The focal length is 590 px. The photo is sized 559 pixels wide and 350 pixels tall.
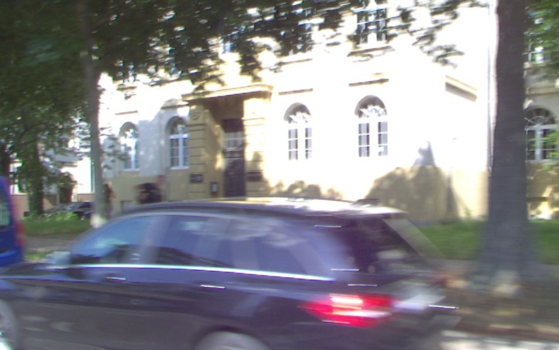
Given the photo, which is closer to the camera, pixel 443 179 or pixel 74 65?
pixel 74 65

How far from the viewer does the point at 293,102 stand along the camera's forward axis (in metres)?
23.9

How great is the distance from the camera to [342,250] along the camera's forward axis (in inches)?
147

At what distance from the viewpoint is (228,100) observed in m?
26.1

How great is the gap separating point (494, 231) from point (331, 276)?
393cm

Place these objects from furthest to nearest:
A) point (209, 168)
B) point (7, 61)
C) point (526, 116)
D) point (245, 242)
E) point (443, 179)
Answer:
1. point (209, 168)
2. point (443, 179)
3. point (7, 61)
4. point (526, 116)
5. point (245, 242)

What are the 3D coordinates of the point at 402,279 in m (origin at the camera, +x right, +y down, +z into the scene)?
(0.80, 0.65, 3.73)

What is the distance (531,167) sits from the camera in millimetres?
6713

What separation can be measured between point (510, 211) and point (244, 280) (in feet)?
13.5

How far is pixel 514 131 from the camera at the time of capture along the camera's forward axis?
6678 mm

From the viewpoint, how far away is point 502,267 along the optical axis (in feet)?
21.9

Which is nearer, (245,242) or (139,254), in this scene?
(245,242)

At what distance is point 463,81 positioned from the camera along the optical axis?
23.4m

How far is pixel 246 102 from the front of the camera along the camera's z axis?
24.9 m

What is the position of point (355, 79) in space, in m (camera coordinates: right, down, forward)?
(2.87, -3.40, 22.03)

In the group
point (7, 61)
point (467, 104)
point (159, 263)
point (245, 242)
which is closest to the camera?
point (245, 242)

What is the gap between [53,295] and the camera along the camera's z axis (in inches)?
198

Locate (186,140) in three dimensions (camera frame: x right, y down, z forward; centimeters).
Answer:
(-429, -156, 2827)

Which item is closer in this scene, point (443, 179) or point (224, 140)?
point (443, 179)

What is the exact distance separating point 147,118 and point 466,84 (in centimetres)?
1475

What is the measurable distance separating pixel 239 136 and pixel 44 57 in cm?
1659

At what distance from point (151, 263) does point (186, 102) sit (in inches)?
919

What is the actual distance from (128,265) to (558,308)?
439cm
